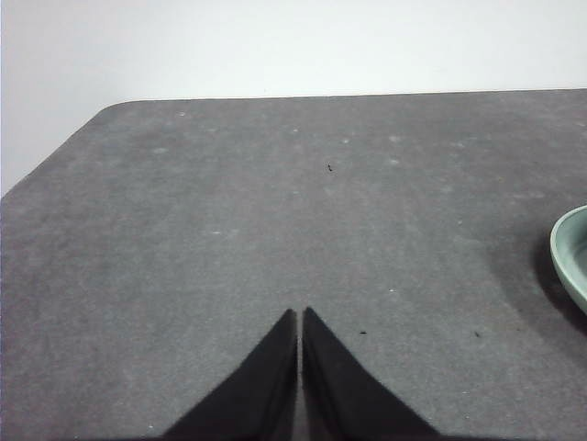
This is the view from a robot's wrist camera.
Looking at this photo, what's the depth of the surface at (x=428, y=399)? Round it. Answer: Roughly 23 cm.
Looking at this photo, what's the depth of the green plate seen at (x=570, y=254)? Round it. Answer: Roughly 32 cm.
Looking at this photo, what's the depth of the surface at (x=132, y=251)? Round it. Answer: Roughly 35 cm.
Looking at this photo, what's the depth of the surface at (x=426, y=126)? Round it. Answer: Roughly 58 cm.
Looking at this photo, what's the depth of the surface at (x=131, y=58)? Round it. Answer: Roughly 65 cm.
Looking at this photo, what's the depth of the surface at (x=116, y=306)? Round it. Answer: Roughly 29 cm.
